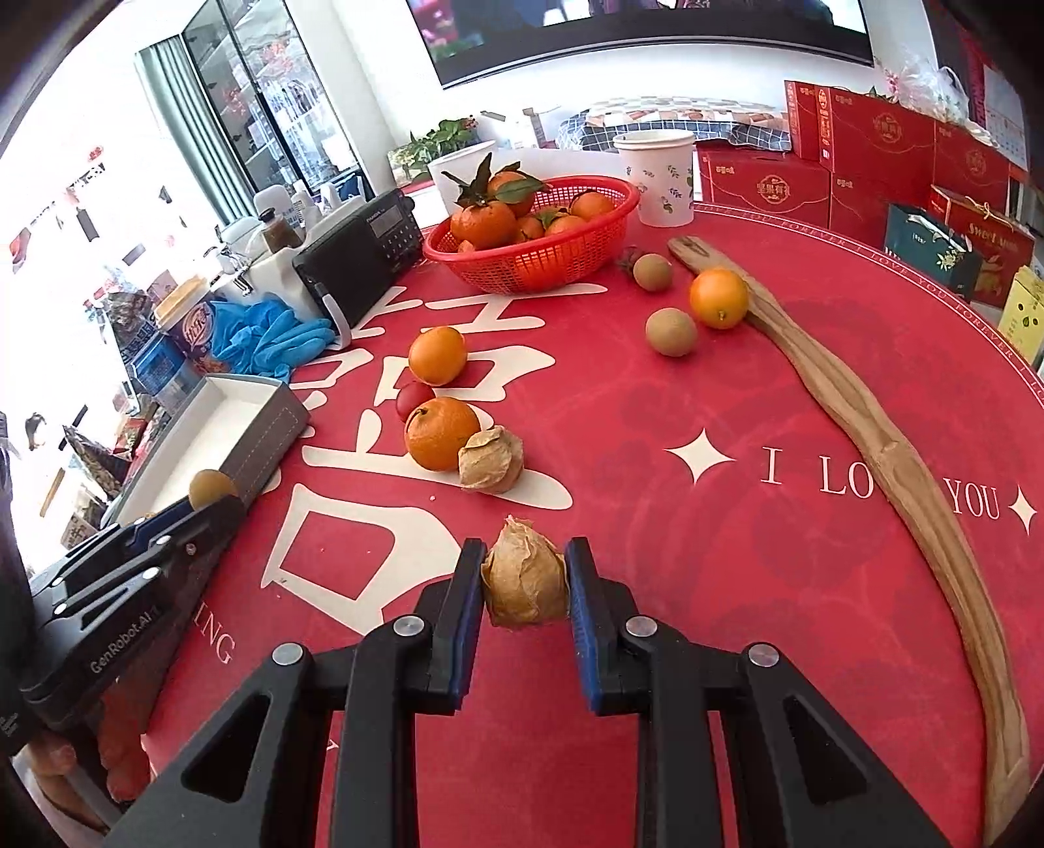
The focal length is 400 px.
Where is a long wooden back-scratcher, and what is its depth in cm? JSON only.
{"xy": [872, 434], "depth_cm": 12.6}
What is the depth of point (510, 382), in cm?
22.1
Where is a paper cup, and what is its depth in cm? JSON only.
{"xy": [658, 157], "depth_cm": 24.8}
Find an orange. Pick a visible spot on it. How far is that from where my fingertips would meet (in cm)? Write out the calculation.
Where the fingertips would meet: pixel (529, 557), depth ≈ 12.9 cm
Orange: pixel (440, 425), depth ≈ 17.2 cm
Ahead = object depth − fingertip depth = 17.2 − 12.9 = 4.3 cm
Right of the fingertips ≈ -3.8 cm
Down from the fingertips ≈ -4.6 cm
Straight-line distance = √(ahead² + right² + down²) = √(4.3² + (-3.8)² + (-4.6)²) = 7.4 cm
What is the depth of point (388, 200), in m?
0.34
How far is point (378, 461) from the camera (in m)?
0.21
